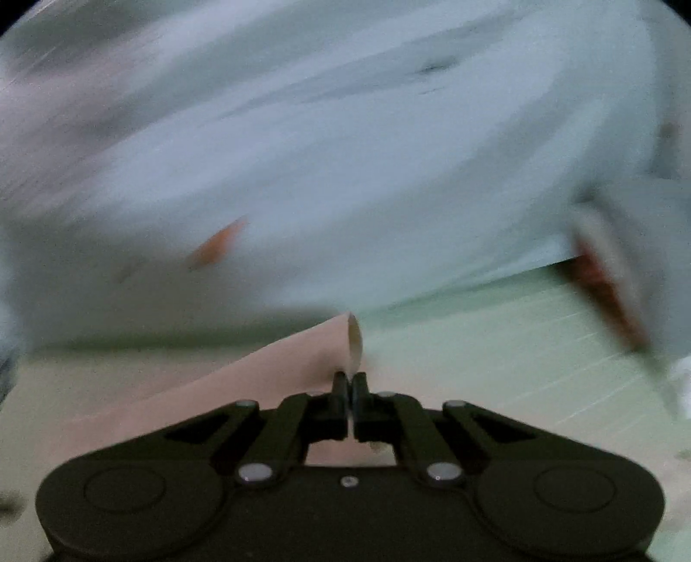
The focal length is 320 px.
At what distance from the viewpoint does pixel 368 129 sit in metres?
0.281

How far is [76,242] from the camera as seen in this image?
281 mm

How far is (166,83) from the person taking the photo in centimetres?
23.1

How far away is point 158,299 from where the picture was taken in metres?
0.350

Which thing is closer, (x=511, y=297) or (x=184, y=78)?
(x=184, y=78)

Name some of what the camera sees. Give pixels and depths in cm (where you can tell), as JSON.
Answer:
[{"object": "pale sheet", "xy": [346, 173], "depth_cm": 29.8}, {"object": "pink garment", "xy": [268, 372]}]

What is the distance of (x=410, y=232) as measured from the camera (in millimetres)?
350

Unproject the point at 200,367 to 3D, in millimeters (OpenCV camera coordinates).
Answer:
(-201, 90, 390)

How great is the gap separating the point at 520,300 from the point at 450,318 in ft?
0.391

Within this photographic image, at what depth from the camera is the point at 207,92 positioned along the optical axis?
0.243 metres

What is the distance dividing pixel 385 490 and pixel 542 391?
0.320m

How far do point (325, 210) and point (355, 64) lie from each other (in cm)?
15.4

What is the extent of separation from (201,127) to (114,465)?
0.307 m

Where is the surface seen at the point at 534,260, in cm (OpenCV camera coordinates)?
(28.7, -6.2, 44.3)

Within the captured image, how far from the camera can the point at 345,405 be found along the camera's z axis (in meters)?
0.099

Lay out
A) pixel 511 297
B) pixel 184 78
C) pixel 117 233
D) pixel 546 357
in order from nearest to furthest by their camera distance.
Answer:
pixel 184 78 → pixel 117 233 → pixel 546 357 → pixel 511 297

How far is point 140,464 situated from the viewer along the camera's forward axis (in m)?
0.049

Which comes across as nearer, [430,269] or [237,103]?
[237,103]
